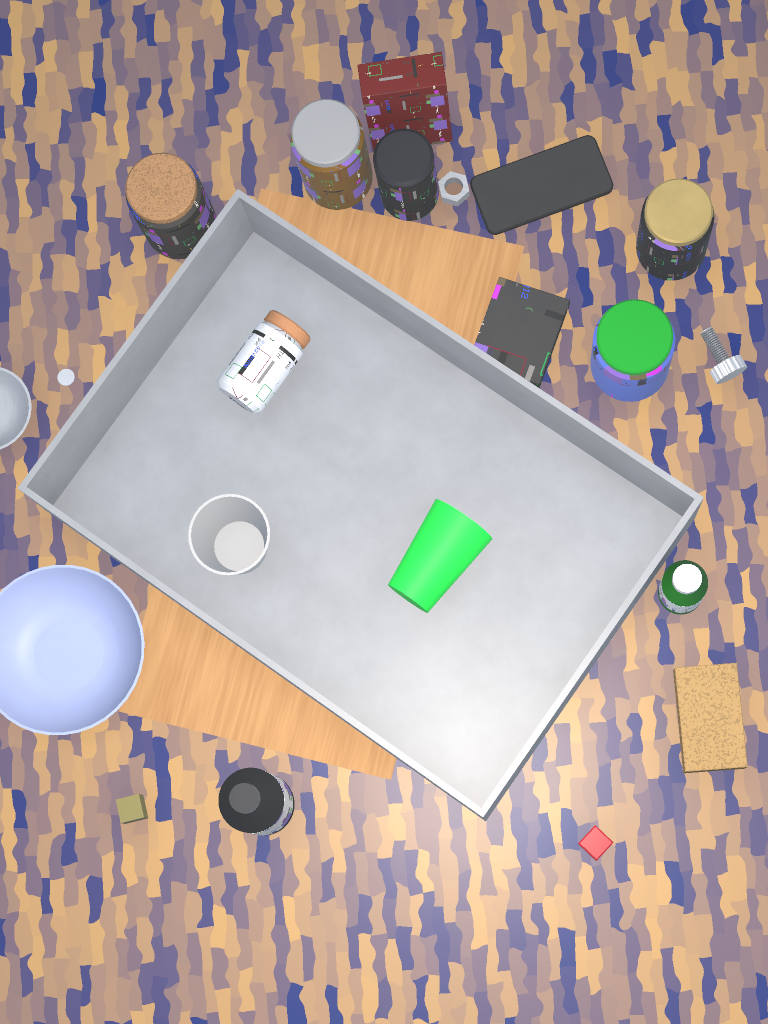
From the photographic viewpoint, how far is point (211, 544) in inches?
88.55

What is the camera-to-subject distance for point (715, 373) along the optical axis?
7.323 ft

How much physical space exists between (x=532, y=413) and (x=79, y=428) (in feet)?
1.618

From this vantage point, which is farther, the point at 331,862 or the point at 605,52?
the point at 605,52

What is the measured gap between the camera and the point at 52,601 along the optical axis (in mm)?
2255

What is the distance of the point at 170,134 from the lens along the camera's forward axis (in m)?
2.358

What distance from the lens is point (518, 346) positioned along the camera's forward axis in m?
2.261

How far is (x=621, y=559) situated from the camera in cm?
222.7

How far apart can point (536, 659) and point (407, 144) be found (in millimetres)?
573

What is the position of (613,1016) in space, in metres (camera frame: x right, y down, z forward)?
(0.240, 0.528, 2.143)

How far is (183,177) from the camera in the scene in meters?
2.204

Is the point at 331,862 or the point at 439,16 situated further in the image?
the point at 439,16

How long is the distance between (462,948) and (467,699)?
26.3 centimetres

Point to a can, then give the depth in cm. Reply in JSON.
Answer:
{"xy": [406, 174], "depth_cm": 220.0}

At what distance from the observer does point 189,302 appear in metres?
2.277

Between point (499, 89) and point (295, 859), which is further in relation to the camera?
point (499, 89)

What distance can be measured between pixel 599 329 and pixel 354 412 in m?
0.299

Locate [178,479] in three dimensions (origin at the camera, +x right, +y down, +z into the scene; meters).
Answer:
(-0.229, -0.036, 2.279)
